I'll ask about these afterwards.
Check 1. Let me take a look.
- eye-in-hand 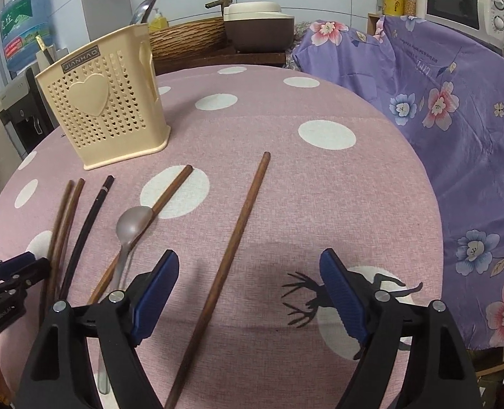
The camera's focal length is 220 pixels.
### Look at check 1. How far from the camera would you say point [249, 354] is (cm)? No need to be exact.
About 11 cm

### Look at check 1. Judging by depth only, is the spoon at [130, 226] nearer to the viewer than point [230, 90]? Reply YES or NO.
YES

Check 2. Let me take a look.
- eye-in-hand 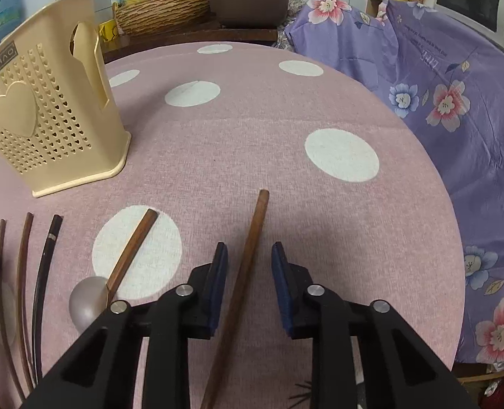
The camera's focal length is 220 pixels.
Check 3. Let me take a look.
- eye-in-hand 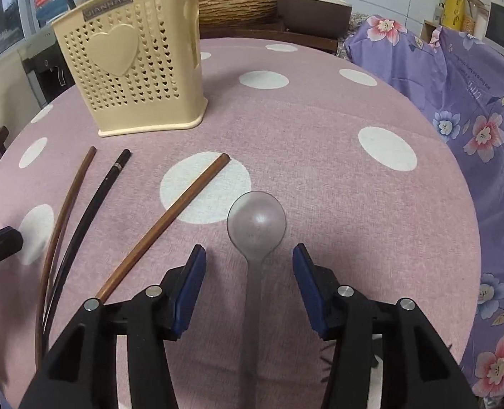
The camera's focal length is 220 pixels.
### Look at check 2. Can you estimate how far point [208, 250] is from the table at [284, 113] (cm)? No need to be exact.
About 16 cm

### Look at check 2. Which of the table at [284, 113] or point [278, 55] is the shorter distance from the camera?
The table at [284, 113]

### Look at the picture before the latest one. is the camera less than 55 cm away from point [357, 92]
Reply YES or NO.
YES

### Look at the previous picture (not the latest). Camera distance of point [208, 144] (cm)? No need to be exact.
About 19 cm

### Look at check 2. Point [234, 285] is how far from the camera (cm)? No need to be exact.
About 12 cm

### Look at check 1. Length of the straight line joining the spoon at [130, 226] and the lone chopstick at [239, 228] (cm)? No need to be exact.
About 9 cm

